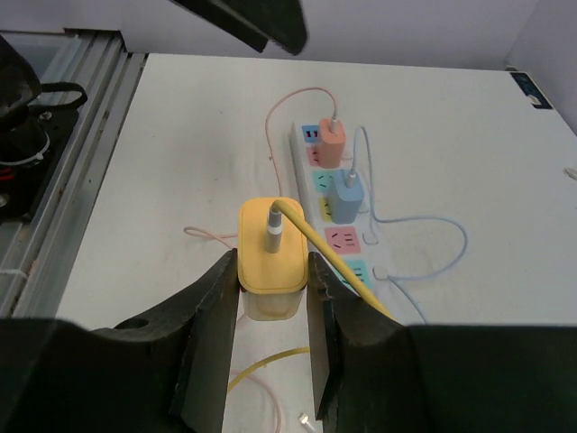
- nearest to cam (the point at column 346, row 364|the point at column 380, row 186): point at column 346, row 364
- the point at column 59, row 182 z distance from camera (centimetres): 43.2
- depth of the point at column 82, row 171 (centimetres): 45.2
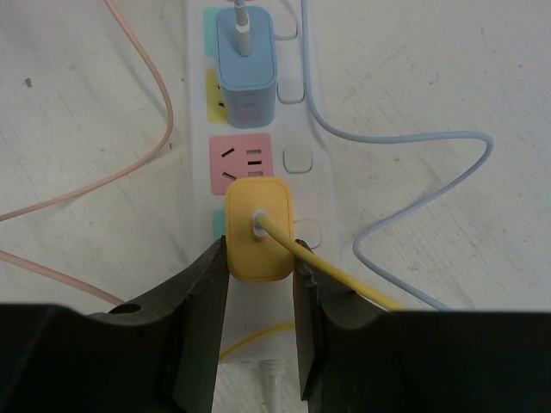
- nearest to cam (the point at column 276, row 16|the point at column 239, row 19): point at column 239, row 19
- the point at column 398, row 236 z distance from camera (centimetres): 20.4
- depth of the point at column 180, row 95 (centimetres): 21.5
